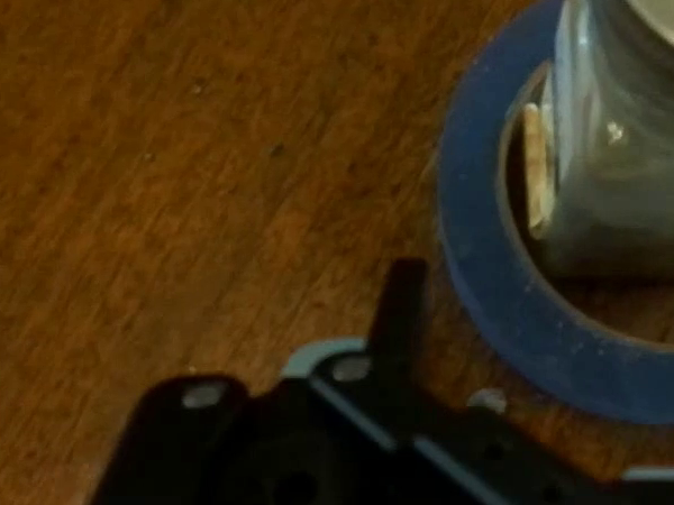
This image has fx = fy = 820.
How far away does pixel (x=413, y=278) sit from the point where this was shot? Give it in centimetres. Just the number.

14.7

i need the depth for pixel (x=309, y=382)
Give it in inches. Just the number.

4.6

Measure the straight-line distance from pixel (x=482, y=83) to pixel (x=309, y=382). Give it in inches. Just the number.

4.1

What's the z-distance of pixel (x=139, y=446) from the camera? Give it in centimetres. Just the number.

10.5

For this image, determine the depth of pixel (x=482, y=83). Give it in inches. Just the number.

7.6

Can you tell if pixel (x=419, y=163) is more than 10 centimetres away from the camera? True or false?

True

